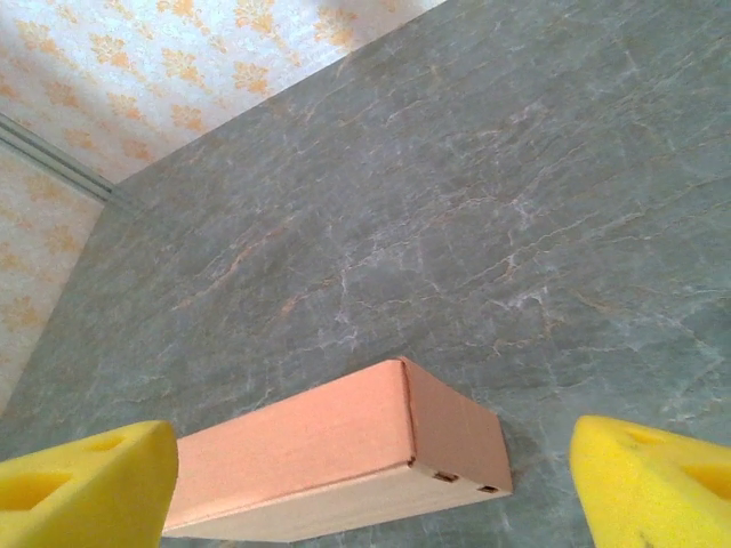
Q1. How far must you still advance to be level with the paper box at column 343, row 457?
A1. For the fingertips to be even with the paper box at column 343, row 457, the arm must advance 5.1 cm.

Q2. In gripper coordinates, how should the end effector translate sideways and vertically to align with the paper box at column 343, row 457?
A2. To center the paper box at column 343, row 457 on the tool axis, the gripper moves 1.1 cm to the left and 6.4 cm down.

